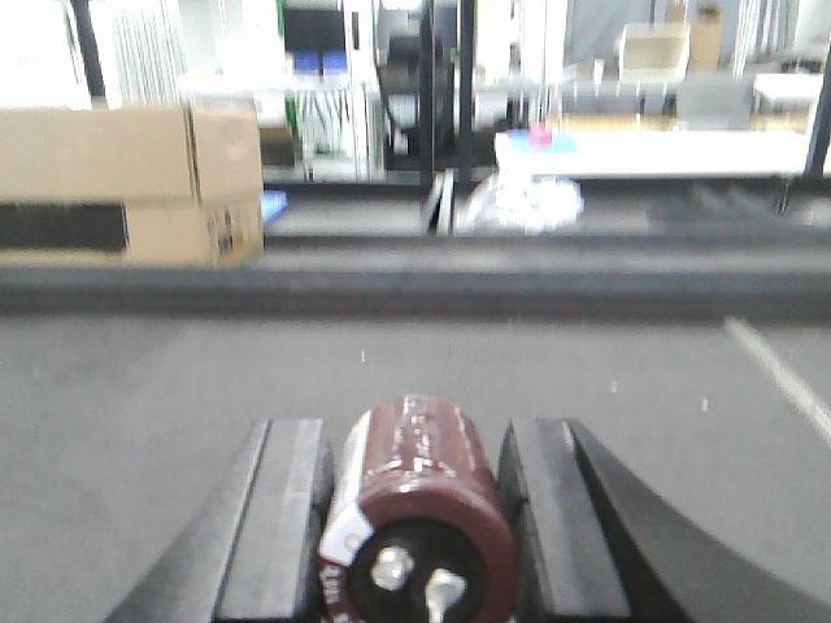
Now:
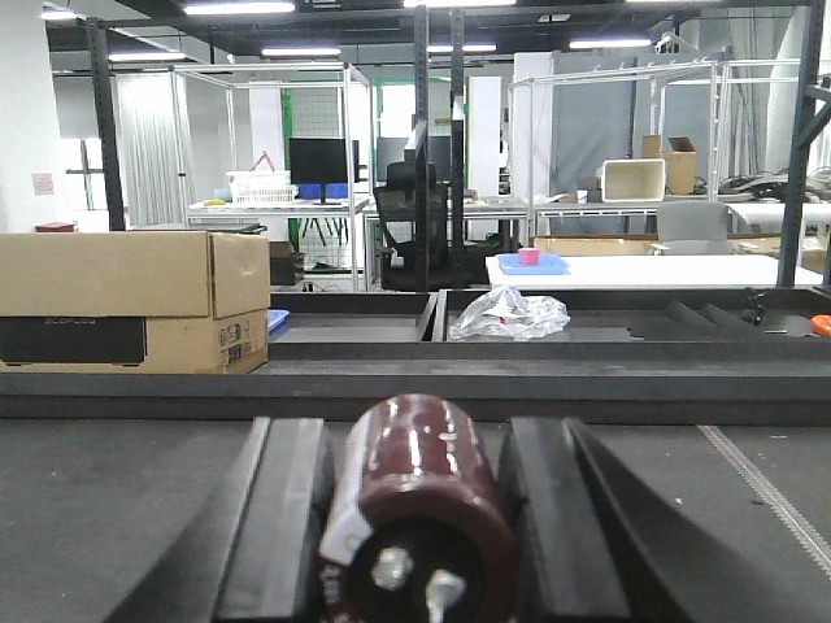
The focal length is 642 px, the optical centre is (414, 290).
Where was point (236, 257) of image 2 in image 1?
[221, 137]
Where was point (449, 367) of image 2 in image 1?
[456, 263]
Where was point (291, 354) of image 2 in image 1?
[288, 247]
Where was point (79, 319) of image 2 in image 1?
[52, 207]
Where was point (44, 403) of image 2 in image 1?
[24, 296]
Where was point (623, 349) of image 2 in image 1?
[644, 242]
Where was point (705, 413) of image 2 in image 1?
[733, 309]
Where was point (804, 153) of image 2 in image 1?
out of view
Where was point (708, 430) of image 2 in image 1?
[737, 325]
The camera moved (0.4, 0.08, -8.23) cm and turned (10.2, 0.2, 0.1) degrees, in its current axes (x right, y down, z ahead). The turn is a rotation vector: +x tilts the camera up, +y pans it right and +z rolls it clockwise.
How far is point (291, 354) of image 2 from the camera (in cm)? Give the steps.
Match in image 1: (288, 247)
Lens distortion: small
Corrected for the turn = (288, 247) rotated by (-10.2, -0.2, -0.1) degrees = (285, 362)
Disparity in y = 362 - 354 = 8 px, too small to triangulate
Depth by eye ≈ 117.3 cm
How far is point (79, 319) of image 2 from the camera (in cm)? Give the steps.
Match in image 1: (52, 207)
Lens distortion: small
Corrected for the turn = (52, 207) rotated by (-10.2, -0.2, -0.1) degrees = (52, 322)
Disparity in x = 52 - 79 = -27 px
Pixels from centre = 52 - 414 = -362 px
Depth = (focal length × move right - pixels from centre × move ahead) / disparity = (642 × 0.4 - (-362) × (-8.23)) / (-27) = (256.8 - 2979.26) / (-27) = -2722.46 / (-27) = 100.8 cm
